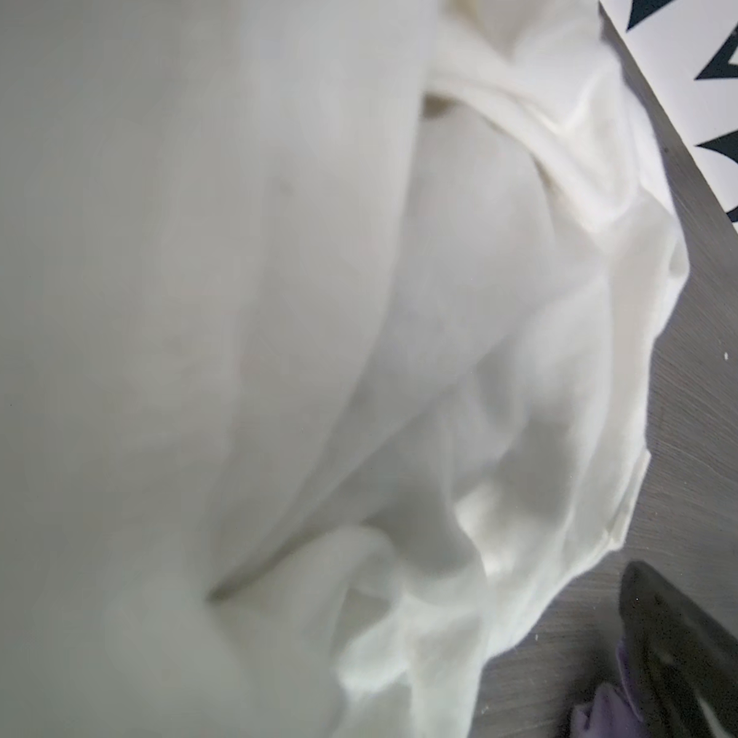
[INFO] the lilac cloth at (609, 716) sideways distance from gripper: 11 centimetres to the right
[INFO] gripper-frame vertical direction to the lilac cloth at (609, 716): down
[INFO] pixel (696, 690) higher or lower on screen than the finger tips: lower
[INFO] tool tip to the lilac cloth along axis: 6 centimetres
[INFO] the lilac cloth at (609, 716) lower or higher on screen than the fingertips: lower
